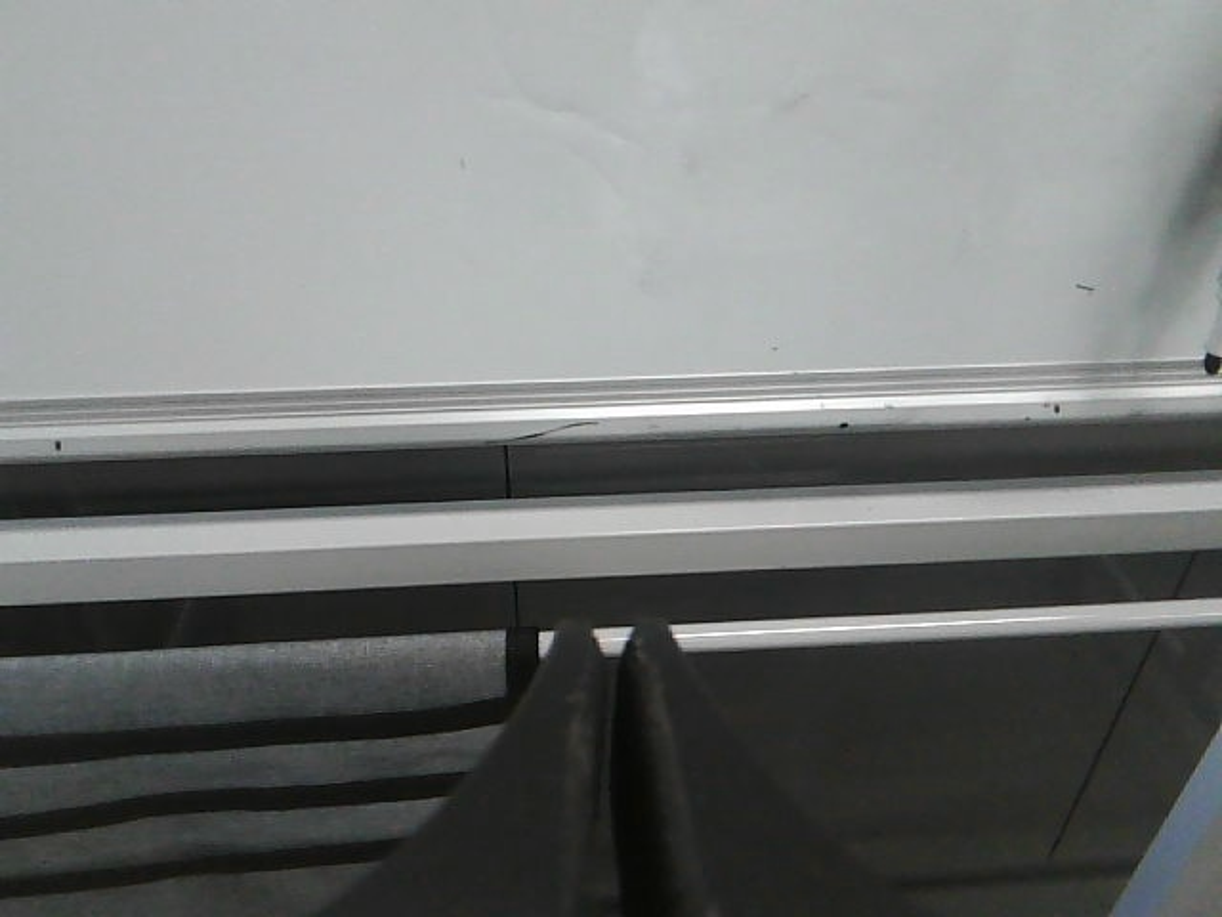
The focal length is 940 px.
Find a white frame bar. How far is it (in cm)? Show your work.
Pixel: (611, 537)
Endpoints: (609, 496), (612, 577)
Size in the image = sqrt((612 - 609)^2 + (577 - 496)^2) = 81 px
Actual size: about 2.6 cm
Depth = focal length * actual size / size in the image = 940 * 2.6 / 81 = 30.2 cm
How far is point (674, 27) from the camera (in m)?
0.219
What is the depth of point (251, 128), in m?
0.226
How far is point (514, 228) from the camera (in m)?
0.244
